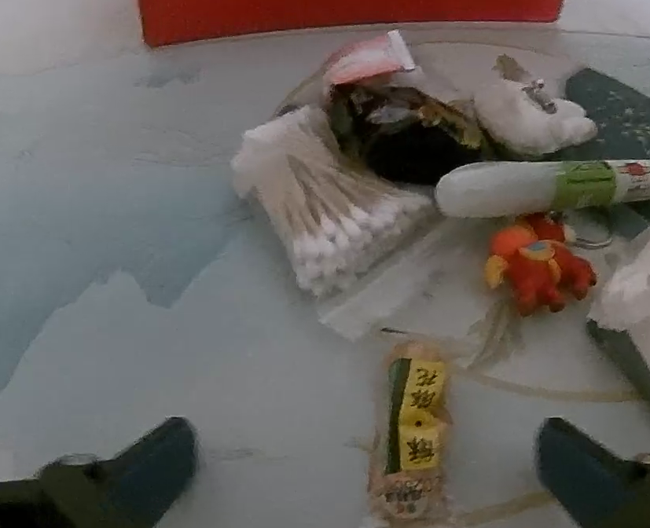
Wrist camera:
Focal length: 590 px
<question>Between the spot at (597, 100) and the spot at (113, 245), which is nearer the lens? Return JSON.</question>
<answer>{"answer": "spot at (113, 245)"}</answer>
<question>distance from the spot at (464, 126) to the spot at (118, 72), in meters? Return JSON.</question>
<answer>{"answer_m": 0.19}</answer>
<question>Answer this for the image: the spot at (640, 298) closer to the camera than the spot at (464, 126)? Return JSON.</question>
<answer>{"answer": true}</answer>
<question>Could you figure out which of the spot at (579, 456) and the spot at (118, 72) is farther away? Return JSON.</question>
<answer>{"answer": "spot at (118, 72)"}</answer>
<question>From the camera, how far is the spot at (457, 440), in meters? Return JSON.</question>
<answer>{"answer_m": 0.15}</answer>
